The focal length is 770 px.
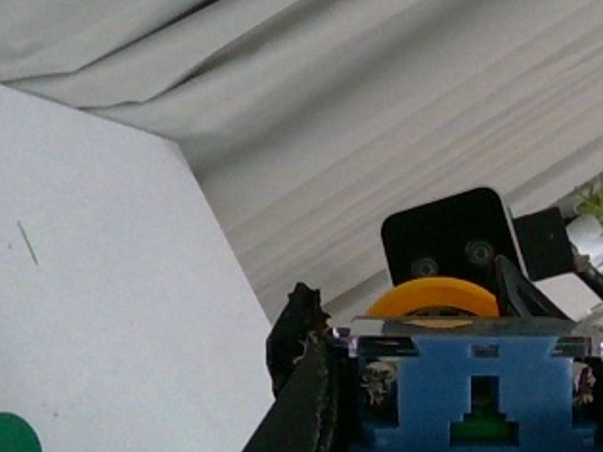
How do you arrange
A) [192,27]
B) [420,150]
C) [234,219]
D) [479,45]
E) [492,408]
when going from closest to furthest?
[492,408] < [192,27] < [479,45] < [234,219] < [420,150]

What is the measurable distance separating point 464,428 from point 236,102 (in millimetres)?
805

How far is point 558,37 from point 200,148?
50.1 cm

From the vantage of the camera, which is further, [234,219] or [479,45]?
[234,219]

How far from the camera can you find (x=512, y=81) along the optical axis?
1.069 meters

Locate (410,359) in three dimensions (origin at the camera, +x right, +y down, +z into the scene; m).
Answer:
(0.012, 0.015, 0.086)

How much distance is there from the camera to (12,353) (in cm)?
53.4

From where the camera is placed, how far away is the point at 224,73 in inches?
31.16

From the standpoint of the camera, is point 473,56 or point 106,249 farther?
point 473,56

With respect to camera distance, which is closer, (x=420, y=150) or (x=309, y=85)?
(x=309, y=85)

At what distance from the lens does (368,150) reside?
3.504 feet

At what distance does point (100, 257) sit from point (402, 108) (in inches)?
16.76

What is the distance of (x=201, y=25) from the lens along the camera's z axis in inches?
27.23

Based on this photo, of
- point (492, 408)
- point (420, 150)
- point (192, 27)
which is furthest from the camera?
point (420, 150)

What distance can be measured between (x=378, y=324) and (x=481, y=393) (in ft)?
0.051

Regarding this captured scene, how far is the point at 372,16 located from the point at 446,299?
26.57 inches

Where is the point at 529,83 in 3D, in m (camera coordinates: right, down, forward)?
(0.342, -0.214, 1.109)

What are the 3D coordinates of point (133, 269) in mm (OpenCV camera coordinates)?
(-152, 39, 724)

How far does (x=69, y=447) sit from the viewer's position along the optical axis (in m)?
0.535

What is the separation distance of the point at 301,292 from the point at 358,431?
89 millimetres

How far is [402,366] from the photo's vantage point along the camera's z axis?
0.282ft

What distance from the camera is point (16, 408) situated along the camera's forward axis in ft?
1.675

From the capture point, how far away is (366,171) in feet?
3.726
